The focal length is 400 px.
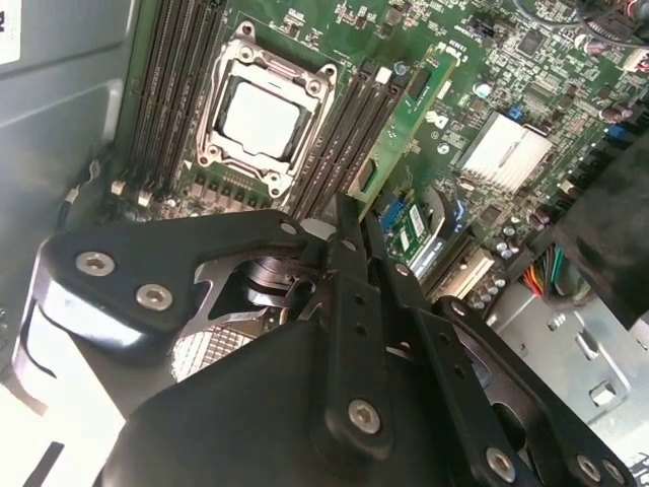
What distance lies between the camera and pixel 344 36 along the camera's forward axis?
0.801 feet

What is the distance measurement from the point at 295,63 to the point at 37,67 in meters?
0.139

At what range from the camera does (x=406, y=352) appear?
0.099 meters

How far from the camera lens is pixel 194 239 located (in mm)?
94

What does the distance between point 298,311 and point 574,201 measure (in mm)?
259

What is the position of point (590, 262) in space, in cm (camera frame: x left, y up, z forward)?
(-16.2, -1.3, 24.1)

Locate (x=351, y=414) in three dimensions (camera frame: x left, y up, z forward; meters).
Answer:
(-0.005, -0.028, 0.065)

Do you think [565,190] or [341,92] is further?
[565,190]

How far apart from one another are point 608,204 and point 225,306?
0.805ft

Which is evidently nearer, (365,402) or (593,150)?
(365,402)

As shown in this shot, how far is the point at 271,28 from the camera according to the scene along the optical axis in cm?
24.4

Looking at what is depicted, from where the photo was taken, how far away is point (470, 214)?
12.05 inches

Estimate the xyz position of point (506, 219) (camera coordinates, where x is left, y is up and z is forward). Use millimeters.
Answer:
(-141, 16, 306)

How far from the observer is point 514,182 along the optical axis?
10.92 inches

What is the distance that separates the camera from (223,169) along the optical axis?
0.295m

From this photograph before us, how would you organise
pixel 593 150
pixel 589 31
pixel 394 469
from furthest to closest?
1. pixel 593 150
2. pixel 589 31
3. pixel 394 469

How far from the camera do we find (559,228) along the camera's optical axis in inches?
10.78

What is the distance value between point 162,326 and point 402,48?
23.4 cm

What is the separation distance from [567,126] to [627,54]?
49 millimetres

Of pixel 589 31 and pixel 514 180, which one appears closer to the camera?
pixel 589 31

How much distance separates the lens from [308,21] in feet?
0.790

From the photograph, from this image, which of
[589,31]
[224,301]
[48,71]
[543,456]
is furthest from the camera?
[589,31]
